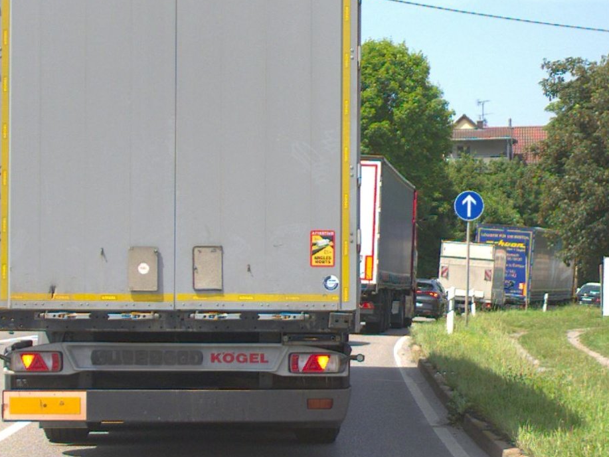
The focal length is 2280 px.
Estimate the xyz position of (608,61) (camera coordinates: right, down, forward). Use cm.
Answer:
(1063, -579, 7976)

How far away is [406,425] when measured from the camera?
20.5 metres

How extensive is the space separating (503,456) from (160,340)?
3242 millimetres

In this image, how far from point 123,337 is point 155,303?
2.32m

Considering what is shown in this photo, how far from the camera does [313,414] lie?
15.5 m

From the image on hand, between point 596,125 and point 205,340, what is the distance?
53775 mm

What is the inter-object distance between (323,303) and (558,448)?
76.8 inches

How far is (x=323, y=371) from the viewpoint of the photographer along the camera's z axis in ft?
51.0

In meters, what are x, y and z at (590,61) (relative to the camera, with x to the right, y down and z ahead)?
(10.02, -5.82, 80.08)

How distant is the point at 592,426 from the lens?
17.1m

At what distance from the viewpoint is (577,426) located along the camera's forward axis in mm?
16949

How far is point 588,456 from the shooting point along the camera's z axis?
49.4 ft

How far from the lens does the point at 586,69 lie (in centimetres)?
8014

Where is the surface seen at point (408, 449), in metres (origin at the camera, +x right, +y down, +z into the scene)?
(0.82, 1.73, 17.94)

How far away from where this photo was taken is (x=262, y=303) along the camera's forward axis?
15.4 m

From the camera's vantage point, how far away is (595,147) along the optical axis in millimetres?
71760
